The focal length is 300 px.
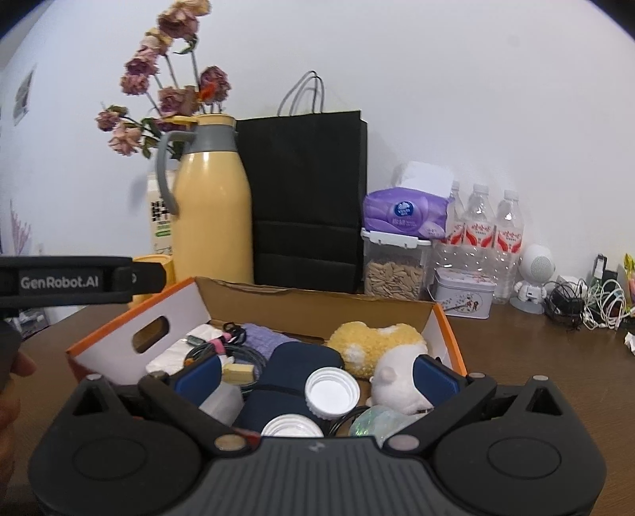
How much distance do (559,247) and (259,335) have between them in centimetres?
62.0

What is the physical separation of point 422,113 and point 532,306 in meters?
0.442

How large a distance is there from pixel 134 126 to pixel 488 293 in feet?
2.400

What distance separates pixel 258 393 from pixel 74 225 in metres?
1.191

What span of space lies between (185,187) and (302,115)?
0.236 metres

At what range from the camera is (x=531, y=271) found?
463 millimetres

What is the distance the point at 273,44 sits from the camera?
0.497 meters

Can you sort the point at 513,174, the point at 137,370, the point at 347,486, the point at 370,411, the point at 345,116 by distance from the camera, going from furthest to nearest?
the point at 513,174
the point at 345,116
the point at 137,370
the point at 370,411
the point at 347,486

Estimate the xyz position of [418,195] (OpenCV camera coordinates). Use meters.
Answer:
(0.153, -0.141, 0.420)

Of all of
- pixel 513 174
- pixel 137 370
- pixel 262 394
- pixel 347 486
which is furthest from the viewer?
pixel 513 174

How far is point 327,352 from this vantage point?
0.273 metres

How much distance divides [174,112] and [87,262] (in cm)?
44.9

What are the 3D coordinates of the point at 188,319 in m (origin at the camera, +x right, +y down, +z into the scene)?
(-0.172, 0.044, 0.363)

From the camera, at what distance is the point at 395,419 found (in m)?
0.183

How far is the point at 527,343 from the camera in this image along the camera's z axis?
1.207 ft

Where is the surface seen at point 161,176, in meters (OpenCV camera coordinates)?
(-0.222, -0.155, 0.353)

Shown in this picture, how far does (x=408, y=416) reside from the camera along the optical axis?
0.604ft

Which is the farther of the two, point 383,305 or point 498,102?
point 498,102

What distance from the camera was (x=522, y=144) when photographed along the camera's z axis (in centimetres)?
43.7

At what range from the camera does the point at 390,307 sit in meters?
0.341

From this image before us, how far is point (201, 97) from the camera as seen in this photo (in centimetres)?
36.0

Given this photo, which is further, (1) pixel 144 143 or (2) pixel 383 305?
(1) pixel 144 143

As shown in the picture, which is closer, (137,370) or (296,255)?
(137,370)
